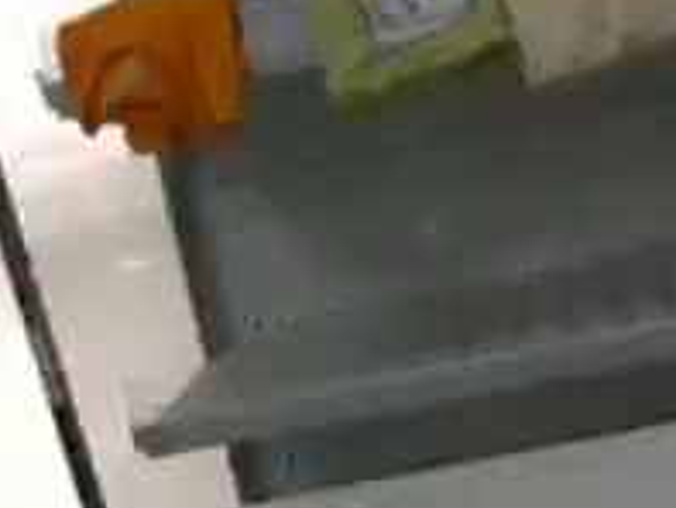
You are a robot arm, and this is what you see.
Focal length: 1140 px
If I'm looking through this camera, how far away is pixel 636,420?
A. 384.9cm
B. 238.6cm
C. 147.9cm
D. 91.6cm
C. 147.9cm
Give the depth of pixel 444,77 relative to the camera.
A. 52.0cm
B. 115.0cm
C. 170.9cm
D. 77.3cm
B. 115.0cm
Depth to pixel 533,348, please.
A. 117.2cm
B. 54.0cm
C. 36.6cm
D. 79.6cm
A. 117.2cm
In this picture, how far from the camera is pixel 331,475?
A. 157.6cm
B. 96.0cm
A. 157.6cm
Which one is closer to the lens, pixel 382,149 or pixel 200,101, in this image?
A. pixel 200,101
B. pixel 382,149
A. pixel 200,101
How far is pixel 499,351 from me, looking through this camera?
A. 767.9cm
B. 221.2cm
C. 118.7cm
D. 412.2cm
C. 118.7cm
